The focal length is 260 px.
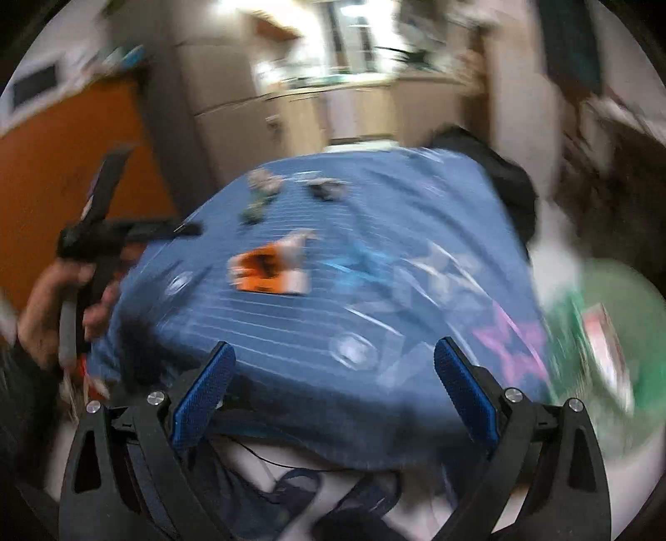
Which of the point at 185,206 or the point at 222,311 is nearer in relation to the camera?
the point at 222,311

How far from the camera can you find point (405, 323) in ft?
0.651

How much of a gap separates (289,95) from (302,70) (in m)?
1.605

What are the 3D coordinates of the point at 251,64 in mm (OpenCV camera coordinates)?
(-448, -1123, 954)

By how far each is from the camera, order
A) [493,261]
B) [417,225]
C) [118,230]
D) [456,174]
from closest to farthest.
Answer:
[118,230] → [493,261] → [417,225] → [456,174]

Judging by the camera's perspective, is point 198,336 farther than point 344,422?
Yes

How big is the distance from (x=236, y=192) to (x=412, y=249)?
42.6 cm

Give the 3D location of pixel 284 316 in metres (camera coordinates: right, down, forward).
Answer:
(-0.046, 0.038, 0.227)

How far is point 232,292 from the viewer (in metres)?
0.264

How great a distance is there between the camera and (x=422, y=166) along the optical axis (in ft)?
1.402

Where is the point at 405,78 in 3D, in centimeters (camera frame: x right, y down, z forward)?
(44.4, -124.9, 122.3)

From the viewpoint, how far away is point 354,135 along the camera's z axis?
284.6 cm

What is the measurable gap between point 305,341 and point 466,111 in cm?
177.7

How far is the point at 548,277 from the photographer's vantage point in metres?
0.795

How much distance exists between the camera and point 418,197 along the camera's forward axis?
341mm

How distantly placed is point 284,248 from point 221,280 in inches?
4.01

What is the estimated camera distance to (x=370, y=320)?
0.684ft

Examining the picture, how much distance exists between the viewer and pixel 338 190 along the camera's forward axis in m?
0.371

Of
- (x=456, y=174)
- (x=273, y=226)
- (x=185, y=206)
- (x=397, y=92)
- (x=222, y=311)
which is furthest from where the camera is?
(x=397, y=92)

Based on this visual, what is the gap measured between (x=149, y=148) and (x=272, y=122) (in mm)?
937

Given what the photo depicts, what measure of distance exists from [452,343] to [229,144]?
1.167 meters

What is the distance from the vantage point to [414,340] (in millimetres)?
185

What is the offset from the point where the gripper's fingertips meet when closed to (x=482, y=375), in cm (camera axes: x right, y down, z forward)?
(5.2, 0.0, -5.3)

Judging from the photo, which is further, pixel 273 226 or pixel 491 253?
pixel 273 226

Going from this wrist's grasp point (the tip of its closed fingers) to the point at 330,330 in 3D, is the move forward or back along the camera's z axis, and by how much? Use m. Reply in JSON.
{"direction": "forward", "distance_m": 0.079}

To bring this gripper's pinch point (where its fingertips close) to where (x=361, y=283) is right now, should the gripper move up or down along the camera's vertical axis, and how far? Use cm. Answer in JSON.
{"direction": "up", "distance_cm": 2.9}

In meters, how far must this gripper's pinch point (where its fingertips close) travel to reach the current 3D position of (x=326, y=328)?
0.083
